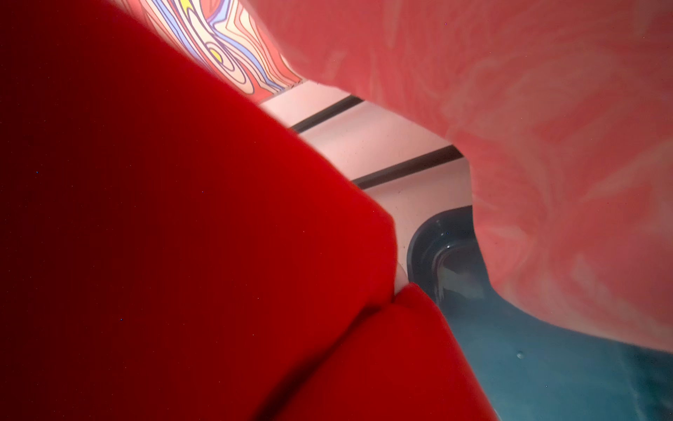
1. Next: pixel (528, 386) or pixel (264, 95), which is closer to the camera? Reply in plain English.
When pixel (528, 386) and pixel (264, 95) are compared by distance to the camera, the closer is pixel (528, 386).
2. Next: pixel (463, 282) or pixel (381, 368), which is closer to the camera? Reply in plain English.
When pixel (463, 282) and pixel (381, 368) are compared by distance to the camera, the closer is pixel (381, 368).
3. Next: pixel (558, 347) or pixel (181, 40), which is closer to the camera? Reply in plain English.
When pixel (558, 347) and pixel (181, 40) are compared by distance to the camera, the closer is pixel (558, 347).
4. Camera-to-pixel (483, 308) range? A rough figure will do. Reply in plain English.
The camera depth at pixel (483, 308) is 25 centimetres.
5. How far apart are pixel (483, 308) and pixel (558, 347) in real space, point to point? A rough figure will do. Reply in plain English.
Straight-line distance, pixel (483, 308) to pixel (558, 347): 6 centimetres.
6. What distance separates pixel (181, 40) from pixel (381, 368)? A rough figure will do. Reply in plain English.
A string stretched from pixel (181, 40) to pixel (381, 368) would measure 73 centimetres.
